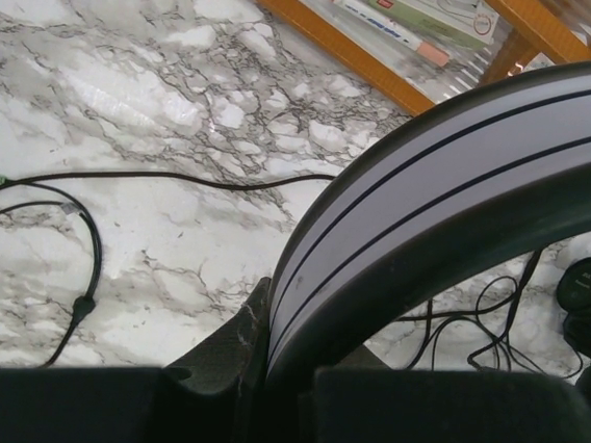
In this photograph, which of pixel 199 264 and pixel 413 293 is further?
pixel 199 264

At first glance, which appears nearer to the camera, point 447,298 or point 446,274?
point 446,274

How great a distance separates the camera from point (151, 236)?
41.3 cm

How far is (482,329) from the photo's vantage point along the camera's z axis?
48.7cm

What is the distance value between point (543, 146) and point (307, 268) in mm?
47

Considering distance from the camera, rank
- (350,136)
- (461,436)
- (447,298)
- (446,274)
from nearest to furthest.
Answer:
1. (461,436)
2. (446,274)
3. (350,136)
4. (447,298)

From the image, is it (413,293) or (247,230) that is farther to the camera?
(247,230)

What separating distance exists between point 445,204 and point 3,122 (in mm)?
416

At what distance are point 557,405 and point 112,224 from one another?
416 millimetres

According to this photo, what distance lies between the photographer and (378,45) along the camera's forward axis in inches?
16.32

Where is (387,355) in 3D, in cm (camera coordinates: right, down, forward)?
(9.8, 14.2, 47.1)

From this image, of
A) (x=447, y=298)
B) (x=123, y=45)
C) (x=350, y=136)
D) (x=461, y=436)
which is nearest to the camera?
(x=461, y=436)

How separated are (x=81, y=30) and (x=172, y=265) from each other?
0.213 m

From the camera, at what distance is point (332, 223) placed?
0.089m

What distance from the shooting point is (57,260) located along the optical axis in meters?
0.403

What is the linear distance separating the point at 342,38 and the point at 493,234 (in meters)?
0.370

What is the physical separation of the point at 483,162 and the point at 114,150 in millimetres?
380

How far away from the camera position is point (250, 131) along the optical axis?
41.5 centimetres

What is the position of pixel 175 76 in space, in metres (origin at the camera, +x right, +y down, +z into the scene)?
(-0.104, -0.126, 0.398)

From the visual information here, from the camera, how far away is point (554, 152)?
6.5cm

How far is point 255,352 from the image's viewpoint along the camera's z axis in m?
0.083

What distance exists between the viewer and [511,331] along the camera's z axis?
49.5 cm

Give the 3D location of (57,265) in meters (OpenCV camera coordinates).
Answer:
(-0.209, 0.039, 0.403)
